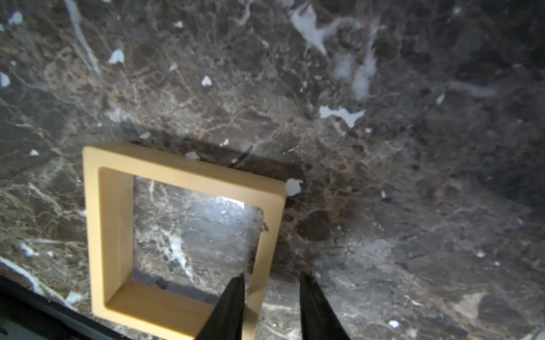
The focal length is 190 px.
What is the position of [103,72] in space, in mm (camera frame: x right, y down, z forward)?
(-81, -47, 92)

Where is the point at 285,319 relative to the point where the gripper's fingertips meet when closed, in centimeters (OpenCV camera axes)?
(0.9, 2.8, 1.6)

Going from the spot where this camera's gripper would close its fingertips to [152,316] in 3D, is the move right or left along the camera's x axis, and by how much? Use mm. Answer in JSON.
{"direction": "left", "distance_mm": 65}

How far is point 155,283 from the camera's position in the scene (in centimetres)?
11.8

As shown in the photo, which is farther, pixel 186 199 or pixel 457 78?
pixel 186 199

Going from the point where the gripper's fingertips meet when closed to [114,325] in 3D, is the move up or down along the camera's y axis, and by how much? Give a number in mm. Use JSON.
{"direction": "down", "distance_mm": 47}

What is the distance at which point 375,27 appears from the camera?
0.242 ft

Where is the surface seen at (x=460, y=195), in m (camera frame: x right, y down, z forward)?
(0.083, 0.008, 0.083)

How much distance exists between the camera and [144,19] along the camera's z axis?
0.09m

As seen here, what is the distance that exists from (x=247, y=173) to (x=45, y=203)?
0.13 metres

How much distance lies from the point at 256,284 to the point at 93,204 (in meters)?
0.08

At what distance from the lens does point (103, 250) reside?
95mm

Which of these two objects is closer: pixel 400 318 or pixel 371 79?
pixel 371 79

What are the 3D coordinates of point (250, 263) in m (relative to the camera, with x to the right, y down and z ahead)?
(-0.010, 0.045, 0.105)

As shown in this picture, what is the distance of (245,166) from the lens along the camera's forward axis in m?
0.09

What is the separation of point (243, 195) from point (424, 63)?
0.09m

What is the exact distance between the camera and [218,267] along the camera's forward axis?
109 mm

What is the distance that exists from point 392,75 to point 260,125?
0.06 metres

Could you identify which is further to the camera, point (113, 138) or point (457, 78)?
point (113, 138)

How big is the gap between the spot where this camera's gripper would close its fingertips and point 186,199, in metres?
0.06

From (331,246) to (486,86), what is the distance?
0.09 meters

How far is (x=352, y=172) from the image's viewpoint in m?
0.09

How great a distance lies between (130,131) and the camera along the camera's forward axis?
0.321 ft

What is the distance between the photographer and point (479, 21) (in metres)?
0.07

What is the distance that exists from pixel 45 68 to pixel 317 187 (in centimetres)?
14.7
